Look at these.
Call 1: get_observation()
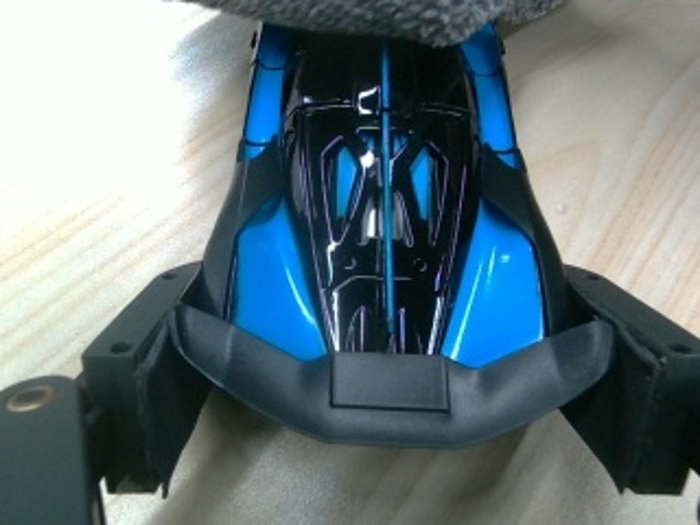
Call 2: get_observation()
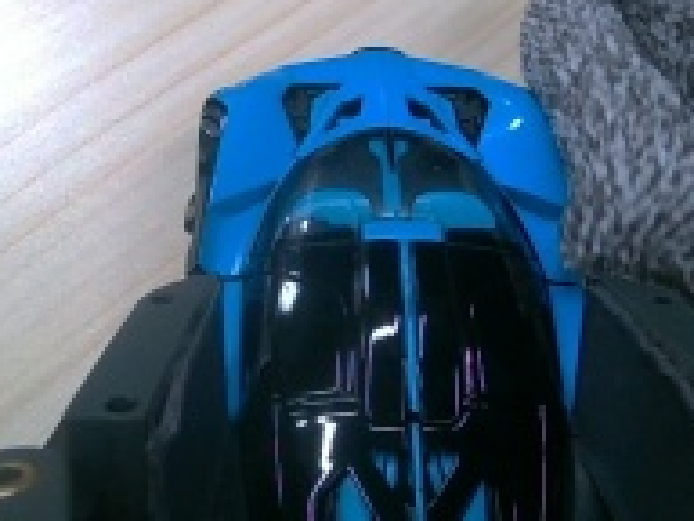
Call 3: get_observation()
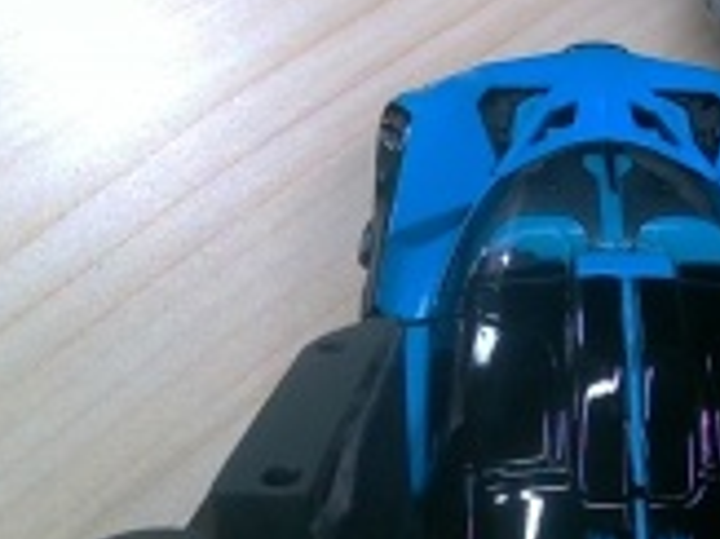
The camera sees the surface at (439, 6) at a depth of 0.195 metres.
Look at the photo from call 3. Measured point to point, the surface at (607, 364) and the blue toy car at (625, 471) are 0.011 metres apart.
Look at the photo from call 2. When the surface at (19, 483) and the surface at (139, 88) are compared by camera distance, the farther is the surface at (139, 88).
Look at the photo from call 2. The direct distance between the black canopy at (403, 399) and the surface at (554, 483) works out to 0.018 metres.
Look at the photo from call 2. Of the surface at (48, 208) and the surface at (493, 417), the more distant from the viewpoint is the surface at (48, 208).
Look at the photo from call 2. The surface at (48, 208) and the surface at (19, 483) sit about 0.101 metres from each other.
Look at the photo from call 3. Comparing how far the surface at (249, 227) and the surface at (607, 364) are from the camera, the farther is the surface at (249, 227).
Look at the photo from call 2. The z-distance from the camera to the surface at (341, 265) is 0.090 metres.
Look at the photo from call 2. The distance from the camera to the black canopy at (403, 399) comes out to 0.080 metres.
